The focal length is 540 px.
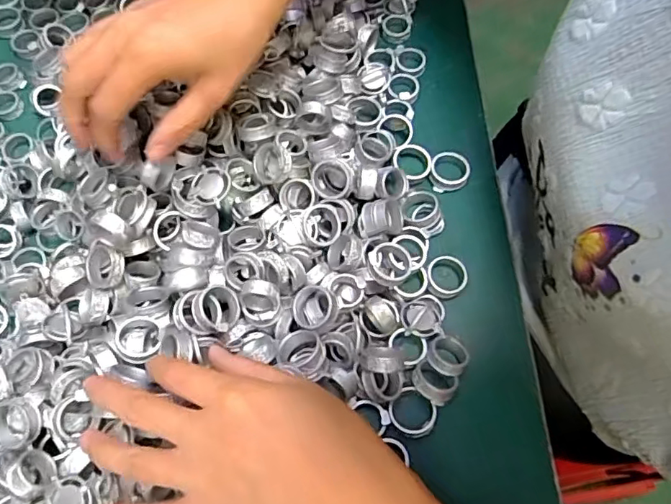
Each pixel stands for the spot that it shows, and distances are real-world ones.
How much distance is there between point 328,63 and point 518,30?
3.774ft

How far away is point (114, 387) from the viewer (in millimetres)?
261

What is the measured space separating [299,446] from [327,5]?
326 mm

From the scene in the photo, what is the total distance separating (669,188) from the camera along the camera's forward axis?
0.806 feet

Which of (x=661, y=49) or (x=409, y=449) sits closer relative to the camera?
(x=661, y=49)

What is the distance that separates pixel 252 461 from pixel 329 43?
0.956 ft

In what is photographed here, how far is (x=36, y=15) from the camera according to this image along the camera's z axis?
0.45 m

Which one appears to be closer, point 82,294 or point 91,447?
point 91,447

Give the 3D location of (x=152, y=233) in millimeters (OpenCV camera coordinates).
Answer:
(-114, -11, 339)

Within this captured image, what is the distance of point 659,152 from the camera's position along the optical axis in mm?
251

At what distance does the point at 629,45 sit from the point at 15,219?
0.38 metres

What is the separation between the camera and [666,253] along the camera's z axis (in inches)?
9.45

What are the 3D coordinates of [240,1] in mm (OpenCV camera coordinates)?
(-51, -134, 290)

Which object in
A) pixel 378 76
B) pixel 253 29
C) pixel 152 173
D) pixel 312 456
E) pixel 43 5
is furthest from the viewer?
pixel 43 5

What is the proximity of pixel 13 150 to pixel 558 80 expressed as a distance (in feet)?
1.23

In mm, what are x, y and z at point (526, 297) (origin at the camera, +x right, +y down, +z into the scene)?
(152, 36, 431)

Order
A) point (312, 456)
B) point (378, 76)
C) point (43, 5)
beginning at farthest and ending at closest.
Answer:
point (43, 5), point (378, 76), point (312, 456)

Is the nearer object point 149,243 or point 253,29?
point 253,29

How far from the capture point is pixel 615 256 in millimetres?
260

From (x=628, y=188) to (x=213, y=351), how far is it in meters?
0.22

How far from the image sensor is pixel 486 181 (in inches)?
15.42

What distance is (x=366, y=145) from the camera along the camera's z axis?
383mm

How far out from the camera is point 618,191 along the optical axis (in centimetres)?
26.3
